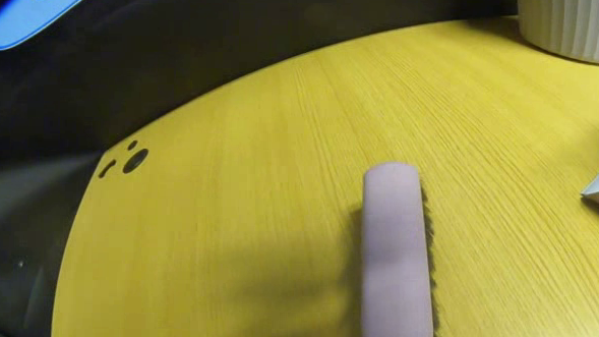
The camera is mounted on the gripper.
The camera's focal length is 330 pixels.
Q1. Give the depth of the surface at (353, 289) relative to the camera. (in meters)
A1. roughly 0.198 metres

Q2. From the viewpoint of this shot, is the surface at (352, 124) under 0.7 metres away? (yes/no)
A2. yes

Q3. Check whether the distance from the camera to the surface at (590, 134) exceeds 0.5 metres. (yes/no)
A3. no

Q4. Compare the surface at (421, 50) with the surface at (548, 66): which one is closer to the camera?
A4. the surface at (548, 66)

